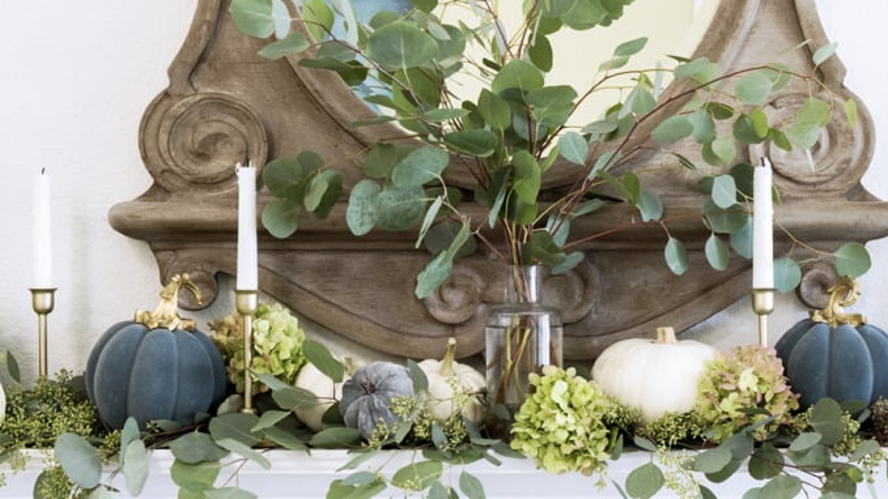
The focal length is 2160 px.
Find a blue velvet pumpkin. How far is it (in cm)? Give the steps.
Location: (154, 367)
Endpoints: (86, 389), (216, 349)
Apparent size = √((216 − 86)² + (389 − 349)²) = 136 px
Actual size ≈ 15.1 cm
Distance from the camera = focal length × actual size / apparent size = 2160 × 15.1 / 136 = 239.8 cm
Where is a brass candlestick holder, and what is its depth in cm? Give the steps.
Location: (246, 316)
Endpoints: (245, 290), (247, 414)
Apparent size = √((247 − 245)² + (414 − 290)²) = 124 px
Actual size ≈ 13.9 cm
Distance from the camera = focal length × actual size / apparent size = 2160 × 13.9 / 124 = 242.1 cm
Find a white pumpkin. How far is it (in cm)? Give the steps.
Location: (654, 371)
Endpoints: (593, 375), (714, 358)
Apparent size = √((714 − 593)² + (375 − 358)²) = 122 px
Actual size ≈ 13.7 cm
Distance from the camera = focal length × actual size / apparent size = 2160 × 13.7 / 122 = 242.6 cm
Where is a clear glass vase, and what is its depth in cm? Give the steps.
Location: (518, 344)
Endpoints: (500, 435), (534, 267)
Apparent size = √((534 − 500)² + (435 − 267)²) = 171 px
Actual size ≈ 19.3 cm
Distance from the camera = focal length × actual size / apparent size = 2160 × 19.3 / 171 = 243.8 cm
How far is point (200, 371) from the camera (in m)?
2.414
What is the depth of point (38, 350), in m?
2.631
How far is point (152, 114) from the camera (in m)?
2.605
